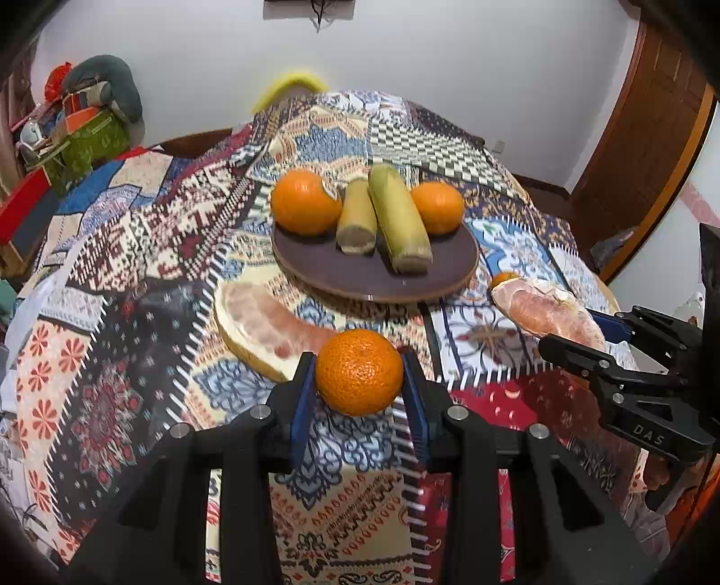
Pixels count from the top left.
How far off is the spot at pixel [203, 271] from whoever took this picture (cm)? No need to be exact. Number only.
20
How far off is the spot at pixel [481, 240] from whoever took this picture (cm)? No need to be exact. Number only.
28
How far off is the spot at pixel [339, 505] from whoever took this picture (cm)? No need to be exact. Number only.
11
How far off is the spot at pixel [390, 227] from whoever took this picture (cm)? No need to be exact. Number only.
22
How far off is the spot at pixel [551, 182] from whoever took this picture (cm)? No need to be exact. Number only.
173
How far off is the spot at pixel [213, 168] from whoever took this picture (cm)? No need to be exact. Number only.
30
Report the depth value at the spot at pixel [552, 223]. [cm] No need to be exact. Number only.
35
